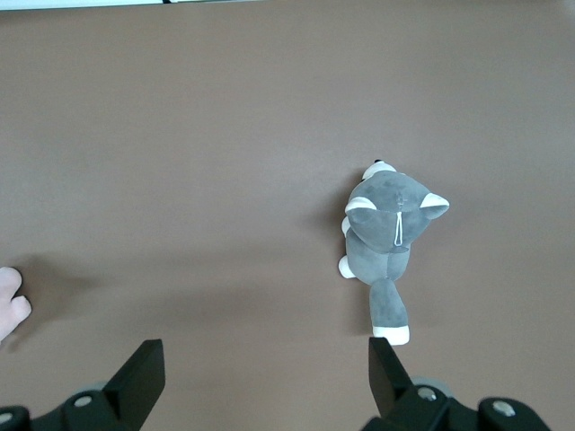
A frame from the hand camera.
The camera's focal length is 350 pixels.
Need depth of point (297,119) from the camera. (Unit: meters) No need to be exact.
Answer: Around 0.60 m.
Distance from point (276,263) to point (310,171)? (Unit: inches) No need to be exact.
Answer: Just about 7 in.
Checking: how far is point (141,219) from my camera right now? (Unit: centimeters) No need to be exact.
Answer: The depth is 60 cm.
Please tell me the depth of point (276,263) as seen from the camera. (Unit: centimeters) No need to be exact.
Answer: Close to 61 cm.
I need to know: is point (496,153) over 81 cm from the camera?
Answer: Nope
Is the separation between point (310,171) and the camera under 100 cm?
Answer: Yep
